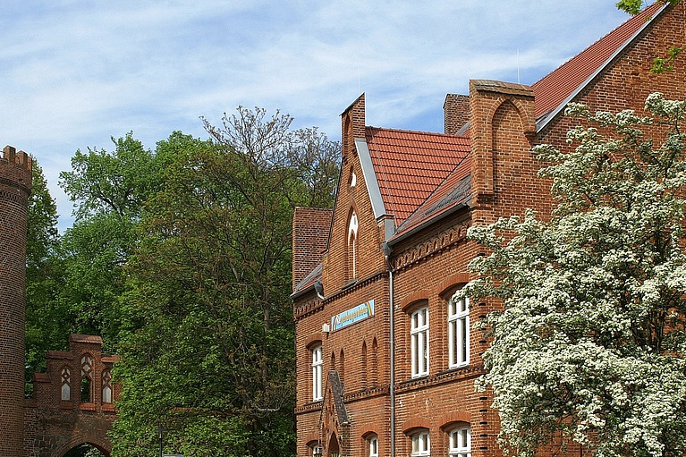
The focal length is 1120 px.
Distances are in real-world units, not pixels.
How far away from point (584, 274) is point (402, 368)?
10.5m

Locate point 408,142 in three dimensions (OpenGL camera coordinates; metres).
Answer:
(1.84, 2.42, -32.02)

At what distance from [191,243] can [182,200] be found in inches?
100

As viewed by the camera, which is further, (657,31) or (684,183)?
(657,31)

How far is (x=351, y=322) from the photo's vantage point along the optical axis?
31311mm

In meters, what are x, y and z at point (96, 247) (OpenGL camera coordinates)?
(-13.10, -0.99, -59.13)

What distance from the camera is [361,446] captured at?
30.1 m

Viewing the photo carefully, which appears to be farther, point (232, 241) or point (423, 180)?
point (232, 241)

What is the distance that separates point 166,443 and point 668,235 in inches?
1050

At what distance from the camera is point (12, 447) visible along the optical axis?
45.6 metres

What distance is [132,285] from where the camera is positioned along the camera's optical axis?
154 feet

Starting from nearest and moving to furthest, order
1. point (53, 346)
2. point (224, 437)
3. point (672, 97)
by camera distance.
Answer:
point (672, 97)
point (224, 437)
point (53, 346)

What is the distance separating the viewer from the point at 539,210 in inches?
940

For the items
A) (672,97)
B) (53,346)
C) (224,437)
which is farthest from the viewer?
(53,346)

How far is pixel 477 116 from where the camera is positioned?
23.6 metres

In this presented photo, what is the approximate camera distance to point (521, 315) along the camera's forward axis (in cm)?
1767

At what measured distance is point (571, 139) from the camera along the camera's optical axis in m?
19.5

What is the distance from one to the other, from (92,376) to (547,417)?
38.0m

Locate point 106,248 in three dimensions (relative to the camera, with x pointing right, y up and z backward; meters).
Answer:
(-12.49, -1.03, -58.94)

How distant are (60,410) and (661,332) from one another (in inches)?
1527

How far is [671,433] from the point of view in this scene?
1655 cm

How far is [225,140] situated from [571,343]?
29.6 metres

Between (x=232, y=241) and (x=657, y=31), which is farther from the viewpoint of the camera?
(x=232, y=241)
